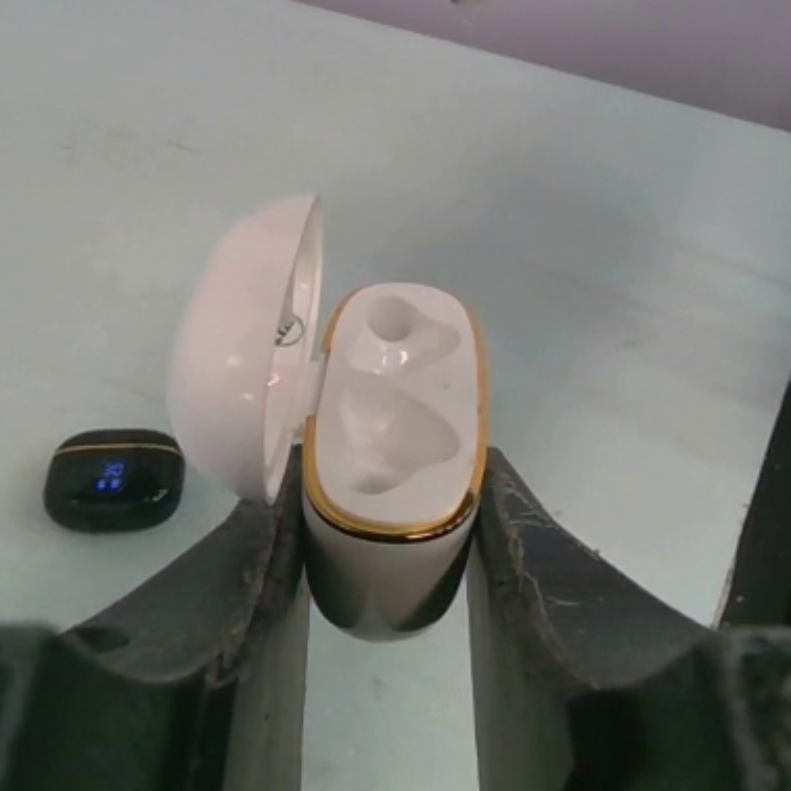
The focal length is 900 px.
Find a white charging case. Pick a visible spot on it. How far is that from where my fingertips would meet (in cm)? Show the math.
Where the fingertips would meet: pixel (399, 465), depth ≈ 14.9 cm
White charging case: pixel (379, 392), depth ≈ 12.0 cm
Forward = object depth − fingertip depth = 12.0 − 14.9 = -2.9 cm
Right of the fingertips ≈ -0.2 cm
Down from the fingertips ≈ -1.3 cm
Total distance = √(forward² + right² + down²) = √((-2.9)² + (-0.2)² + (-1.3)²) = 3.2 cm
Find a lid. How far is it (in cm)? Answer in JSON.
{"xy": [243, 340], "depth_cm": 10.3}
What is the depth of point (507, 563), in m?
0.094
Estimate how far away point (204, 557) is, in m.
0.096
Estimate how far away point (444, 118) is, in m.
0.626
